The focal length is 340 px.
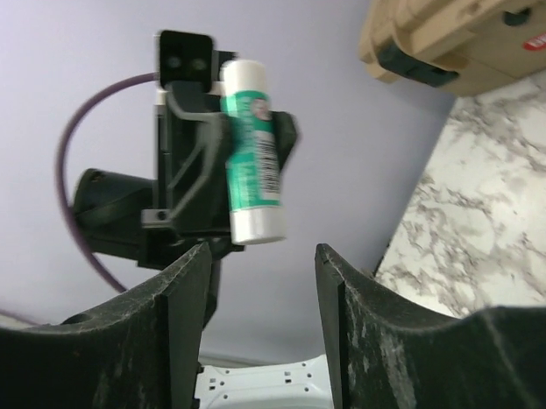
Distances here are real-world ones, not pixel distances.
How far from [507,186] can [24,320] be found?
89.8 centimetres

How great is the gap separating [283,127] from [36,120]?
0.611 metres

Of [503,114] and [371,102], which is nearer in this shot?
[503,114]

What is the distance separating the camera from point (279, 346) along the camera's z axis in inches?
31.82

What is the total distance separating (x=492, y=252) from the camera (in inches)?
18.04

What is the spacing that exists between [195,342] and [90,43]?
1.944ft

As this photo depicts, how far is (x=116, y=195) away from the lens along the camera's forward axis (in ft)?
0.863

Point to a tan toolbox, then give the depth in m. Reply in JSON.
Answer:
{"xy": [448, 38], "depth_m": 0.383}

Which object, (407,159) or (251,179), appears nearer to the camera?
(251,179)

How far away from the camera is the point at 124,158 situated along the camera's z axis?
0.615 metres

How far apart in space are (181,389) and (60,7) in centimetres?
63.6

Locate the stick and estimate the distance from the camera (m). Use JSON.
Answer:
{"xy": [252, 160], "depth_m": 0.129}

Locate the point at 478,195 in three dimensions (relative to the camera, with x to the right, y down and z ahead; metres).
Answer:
(0.306, -0.013, 0.507)

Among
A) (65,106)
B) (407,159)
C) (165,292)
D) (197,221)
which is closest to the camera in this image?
(165,292)

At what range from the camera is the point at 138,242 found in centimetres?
27.9

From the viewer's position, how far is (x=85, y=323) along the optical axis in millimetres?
67

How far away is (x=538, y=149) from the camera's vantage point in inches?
16.99

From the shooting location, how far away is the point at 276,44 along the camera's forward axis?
1.924ft

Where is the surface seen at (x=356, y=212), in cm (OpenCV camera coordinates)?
(17.3, 1.6, 71.3)
